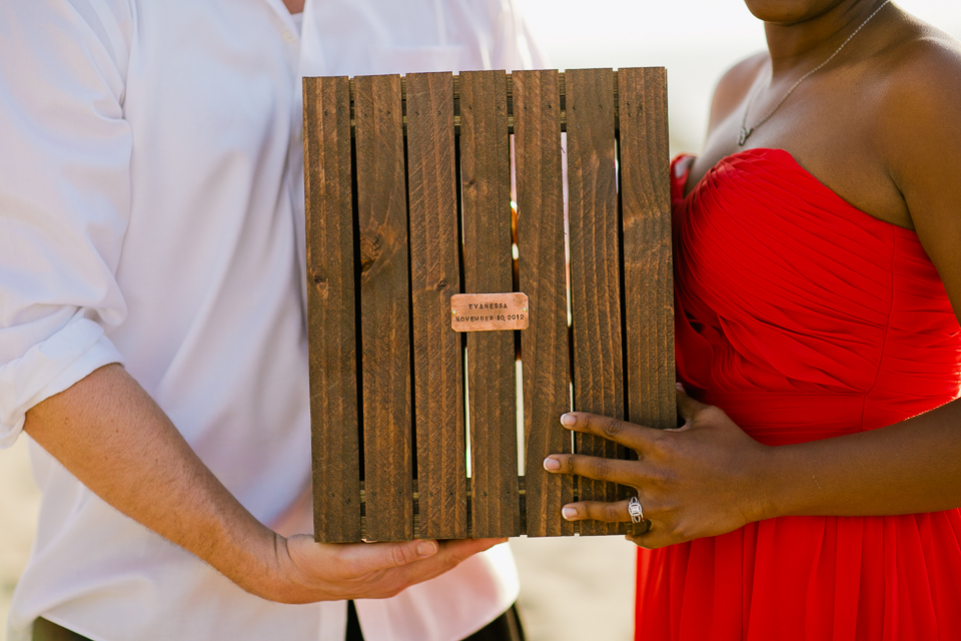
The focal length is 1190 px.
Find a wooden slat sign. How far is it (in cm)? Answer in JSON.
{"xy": [479, 292], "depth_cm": 94.1}
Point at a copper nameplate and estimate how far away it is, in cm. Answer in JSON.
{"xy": [489, 311], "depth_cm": 94.0}
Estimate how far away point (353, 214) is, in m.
0.951
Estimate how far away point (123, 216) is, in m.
0.993
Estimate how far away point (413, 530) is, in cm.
95.3
